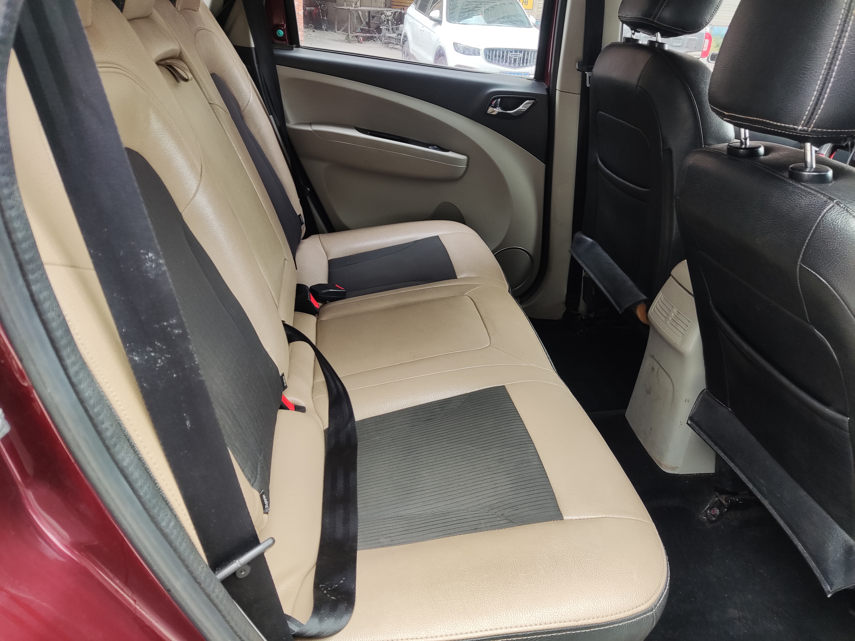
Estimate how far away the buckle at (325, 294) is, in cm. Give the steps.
Endpoints: (310, 292), (346, 291)
True span ~ 8.1 cm
Apparent span = sqrt((346 - 310)**2 + (292 - 291)**2) = 36 px
Focal length ~ 620 px
Depth = focal length * true span / apparent span = 620 * 8.1 / 36 = 139.5 cm
